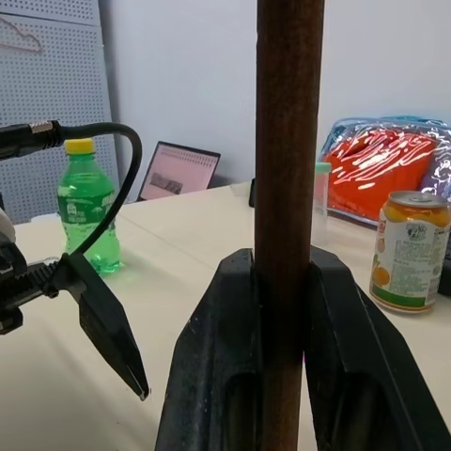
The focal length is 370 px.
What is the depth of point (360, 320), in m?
0.066
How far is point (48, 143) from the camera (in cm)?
15.5
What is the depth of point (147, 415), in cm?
24.8
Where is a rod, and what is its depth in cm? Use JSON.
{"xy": [289, 25], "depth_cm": 6.7}
